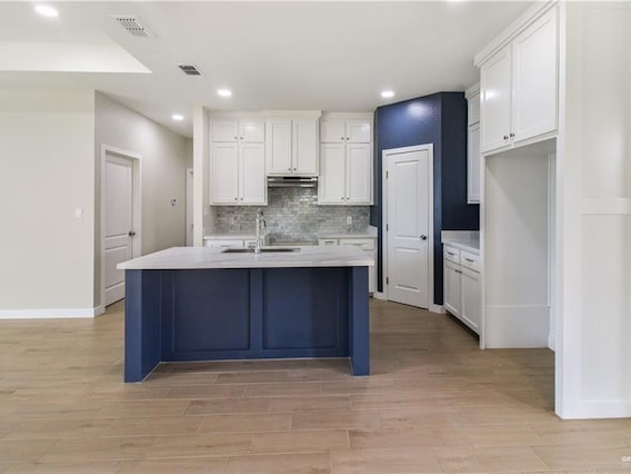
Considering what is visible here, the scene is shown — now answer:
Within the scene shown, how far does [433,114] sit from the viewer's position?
446 centimetres

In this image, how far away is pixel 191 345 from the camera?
3.11 meters

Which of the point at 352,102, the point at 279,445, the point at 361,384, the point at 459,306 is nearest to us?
the point at 279,445

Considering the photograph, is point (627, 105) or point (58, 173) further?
point (58, 173)

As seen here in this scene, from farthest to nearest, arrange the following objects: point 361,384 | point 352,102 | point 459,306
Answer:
1. point 352,102
2. point 459,306
3. point 361,384

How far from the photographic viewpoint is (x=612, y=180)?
6.89ft

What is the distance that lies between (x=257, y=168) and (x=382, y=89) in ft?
6.85

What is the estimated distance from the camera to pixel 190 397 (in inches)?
98.4

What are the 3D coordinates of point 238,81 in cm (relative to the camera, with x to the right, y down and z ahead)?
(-83, -168, 412)

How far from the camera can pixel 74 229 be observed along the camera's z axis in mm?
4469

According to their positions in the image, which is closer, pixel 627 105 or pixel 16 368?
pixel 627 105

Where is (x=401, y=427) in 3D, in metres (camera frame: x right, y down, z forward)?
(0.48, 1.07, 2.09)

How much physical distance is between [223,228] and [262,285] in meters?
2.95

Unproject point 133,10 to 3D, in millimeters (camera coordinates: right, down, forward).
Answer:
(-1269, -1584, 2685)

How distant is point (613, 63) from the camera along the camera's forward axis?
6.85 ft

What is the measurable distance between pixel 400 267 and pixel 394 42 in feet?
9.00

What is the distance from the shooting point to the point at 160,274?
305 centimetres

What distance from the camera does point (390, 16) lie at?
2705 mm

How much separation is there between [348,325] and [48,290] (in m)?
3.62

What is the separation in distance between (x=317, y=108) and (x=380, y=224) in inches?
71.7

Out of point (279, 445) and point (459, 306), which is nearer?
point (279, 445)

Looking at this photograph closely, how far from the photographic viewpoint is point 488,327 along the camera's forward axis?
10.9 feet

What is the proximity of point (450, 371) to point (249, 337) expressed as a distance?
161 centimetres
